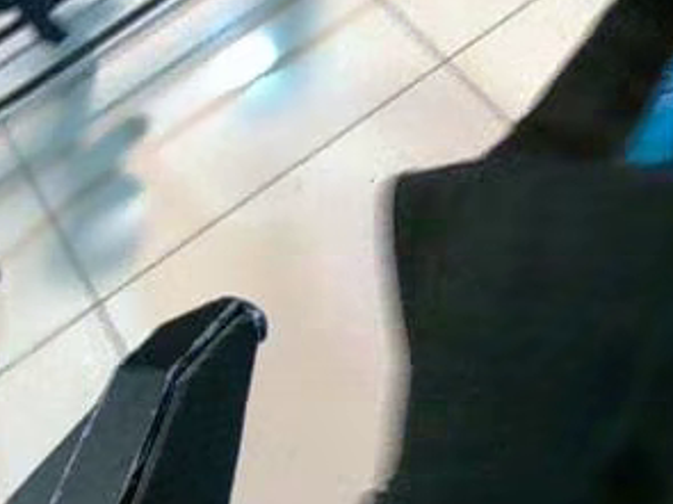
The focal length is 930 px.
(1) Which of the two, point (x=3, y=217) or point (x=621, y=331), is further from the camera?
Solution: Point (x=3, y=217)
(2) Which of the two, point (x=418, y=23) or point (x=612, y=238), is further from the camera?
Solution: Point (x=418, y=23)
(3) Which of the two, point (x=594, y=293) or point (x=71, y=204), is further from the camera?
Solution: Point (x=71, y=204)
